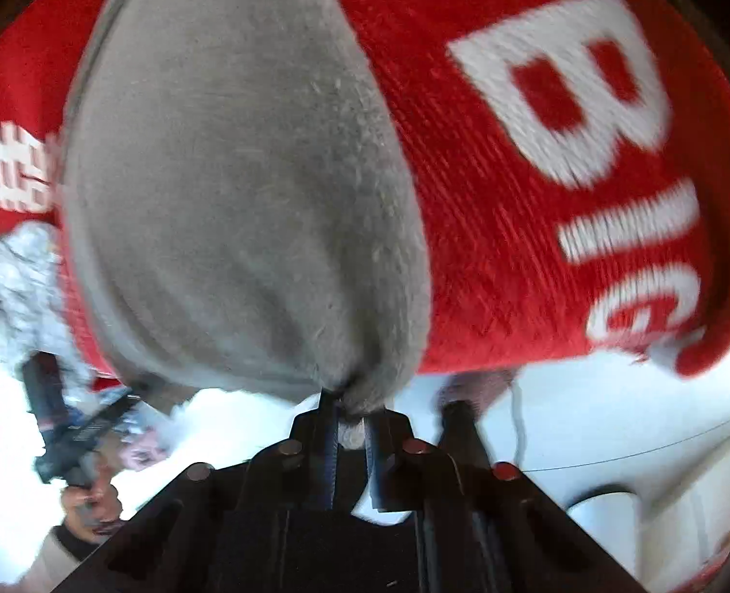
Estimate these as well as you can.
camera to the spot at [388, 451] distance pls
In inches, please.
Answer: I'd estimate 3.0 inches.
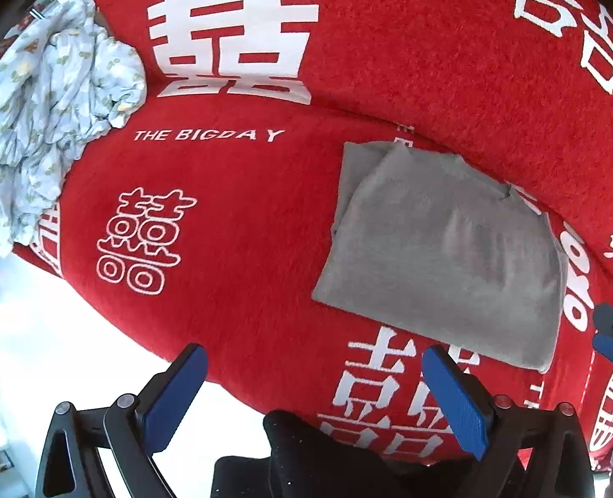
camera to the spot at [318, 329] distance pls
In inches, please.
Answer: I'd estimate 12.7 inches.
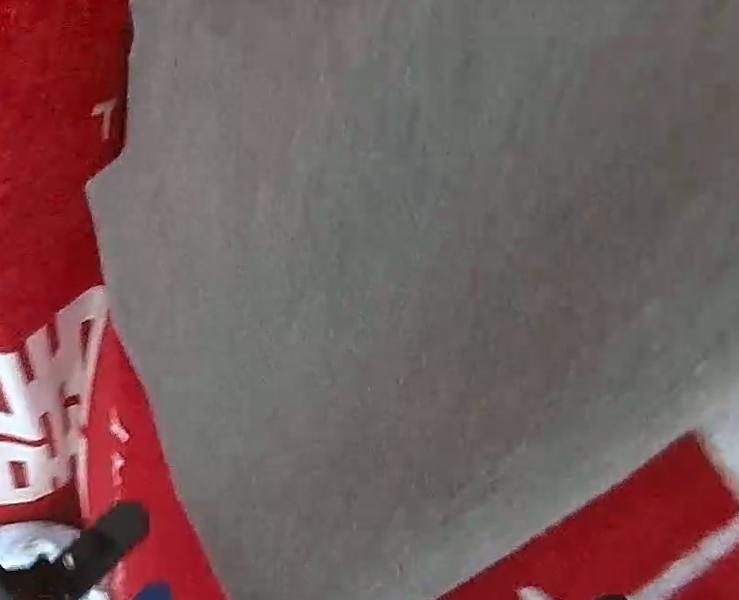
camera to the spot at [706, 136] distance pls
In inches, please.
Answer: I'd estimate 3.1 inches.
